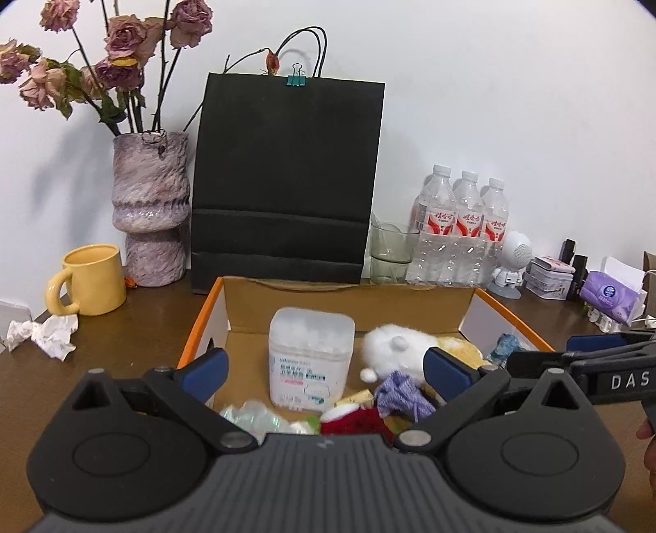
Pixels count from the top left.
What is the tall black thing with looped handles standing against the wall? It is a black paper shopping bag.
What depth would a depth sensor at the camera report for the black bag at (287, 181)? 15.8 inches
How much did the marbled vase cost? Can't tell from the photo.
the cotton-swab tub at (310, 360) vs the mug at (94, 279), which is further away the mug
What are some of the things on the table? A vase of flowers, yellow mug, black bag, water bottles, crumpled tissues, small white fan, tissue pack and an open cardboard box of items.
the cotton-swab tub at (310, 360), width 2.5 inches
